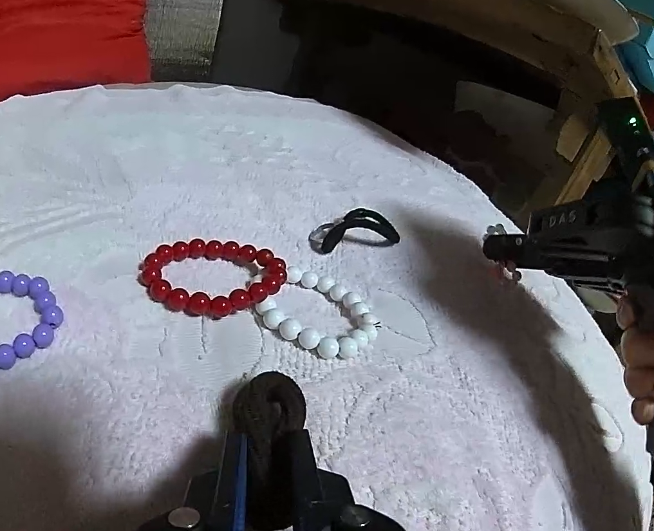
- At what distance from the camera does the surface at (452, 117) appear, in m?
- I'd estimate 0.763 meters.
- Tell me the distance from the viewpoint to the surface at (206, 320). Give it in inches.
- Estimated at 6.4 inches.
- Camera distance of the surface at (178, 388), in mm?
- Approximately 133 millimeters.
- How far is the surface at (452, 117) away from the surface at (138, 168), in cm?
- They're about 68.9 centimeters apart.
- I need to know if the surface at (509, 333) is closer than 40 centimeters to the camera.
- Yes.
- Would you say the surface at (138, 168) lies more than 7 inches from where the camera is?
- Yes.
